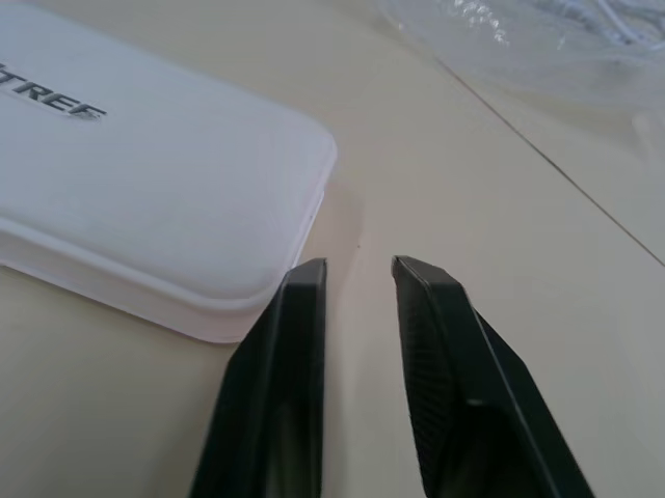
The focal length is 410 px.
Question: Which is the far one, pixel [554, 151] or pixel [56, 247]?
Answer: Pixel [554, 151] is further away.

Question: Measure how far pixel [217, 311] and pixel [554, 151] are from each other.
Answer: Looks like 23.0 cm.

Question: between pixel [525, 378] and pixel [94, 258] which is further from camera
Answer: Pixel [94, 258] is further.

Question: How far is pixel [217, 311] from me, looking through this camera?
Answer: Roughly 9.3 cm.

